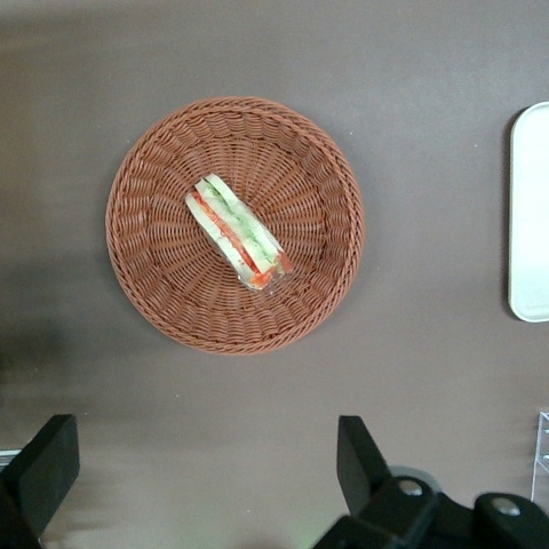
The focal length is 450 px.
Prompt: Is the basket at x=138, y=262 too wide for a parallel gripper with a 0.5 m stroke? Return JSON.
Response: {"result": false}

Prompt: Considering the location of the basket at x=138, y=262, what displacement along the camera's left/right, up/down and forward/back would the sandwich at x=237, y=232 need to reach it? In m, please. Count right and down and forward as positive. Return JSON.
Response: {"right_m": -0.121, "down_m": 0.027, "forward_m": 0.082}

